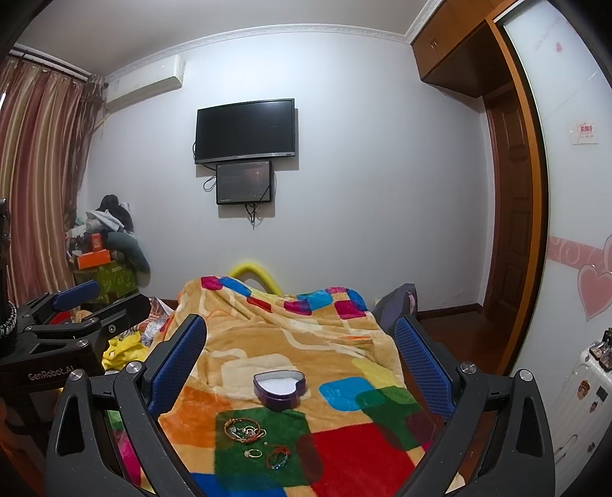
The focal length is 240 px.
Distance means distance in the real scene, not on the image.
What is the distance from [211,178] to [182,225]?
0.422 m

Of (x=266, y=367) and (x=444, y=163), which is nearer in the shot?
(x=266, y=367)

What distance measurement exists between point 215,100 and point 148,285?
1.613m

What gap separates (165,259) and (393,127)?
205.0 cm

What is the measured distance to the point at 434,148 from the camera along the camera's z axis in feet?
4.939

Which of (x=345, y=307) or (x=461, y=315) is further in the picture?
(x=461, y=315)

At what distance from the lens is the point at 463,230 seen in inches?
64.01

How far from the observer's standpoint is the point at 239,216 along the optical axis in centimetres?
163.1

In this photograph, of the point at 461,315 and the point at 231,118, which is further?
the point at 461,315

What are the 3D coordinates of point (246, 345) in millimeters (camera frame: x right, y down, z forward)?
(-129, 230, 549)

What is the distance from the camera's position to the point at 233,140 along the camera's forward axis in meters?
1.453

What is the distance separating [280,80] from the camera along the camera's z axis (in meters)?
1.431

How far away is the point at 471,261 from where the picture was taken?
1680 millimetres

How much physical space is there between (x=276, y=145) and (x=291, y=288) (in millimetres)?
1017

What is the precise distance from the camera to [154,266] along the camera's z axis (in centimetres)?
170.6

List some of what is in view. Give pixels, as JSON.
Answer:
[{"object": "white suitcase", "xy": [581, 386]}]

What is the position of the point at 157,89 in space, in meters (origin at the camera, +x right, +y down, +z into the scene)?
(-1.202, -1.397, 1.385)

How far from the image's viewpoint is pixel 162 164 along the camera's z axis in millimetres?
1555
